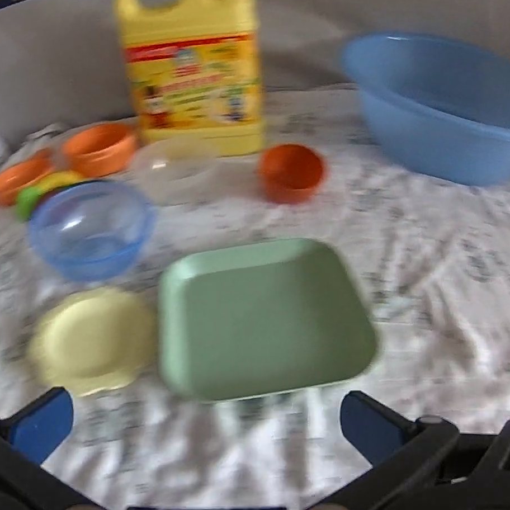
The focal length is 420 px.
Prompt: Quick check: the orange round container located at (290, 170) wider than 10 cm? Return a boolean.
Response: False

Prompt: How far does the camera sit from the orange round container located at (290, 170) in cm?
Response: Roughly 39.2 cm

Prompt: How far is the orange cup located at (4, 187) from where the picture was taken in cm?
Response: Roughly 49.6 cm

